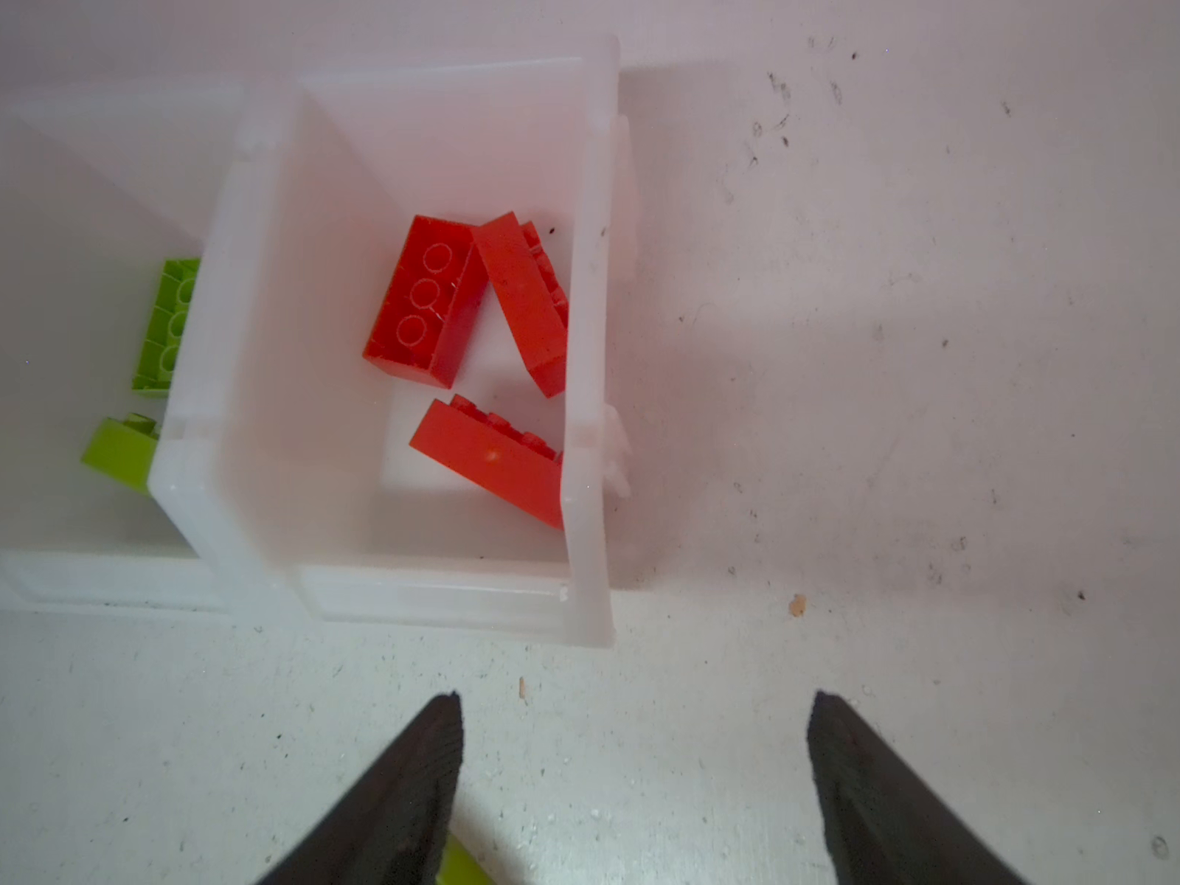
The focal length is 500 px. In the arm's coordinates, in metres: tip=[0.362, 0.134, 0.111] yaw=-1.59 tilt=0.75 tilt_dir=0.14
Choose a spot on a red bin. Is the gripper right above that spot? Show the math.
Red bin: at (448, 605)
Where the gripper would land: (663, 654)
Error right in the picture ≈ -0.067 m
Error up in the picture ≈ 0.019 m
Picture right, in the arm's axes = (cos(yaw), sin(yaw)) = (cos(-1.59), sin(-1.59)) = (-0.019, -1.000)
Picture up, in the arm's axes = (-sin(yaw), cos(yaw)) = (1.000, -0.019)
Move = error right · picture right + error up · picture up = -0.067 · (-0.019, -1.000) + 0.019 · (1.000, -0.019) = (0.020, 0.067) m
New position = tip + move = (0.362, 0.134) + (0.020, 0.067) = (0.382, 0.201) m
Distance to move = √(0.020² + 0.067²) = 0.070 m
Lined up (within 0.02 m)? 0.070 ≥ 0.02, so no
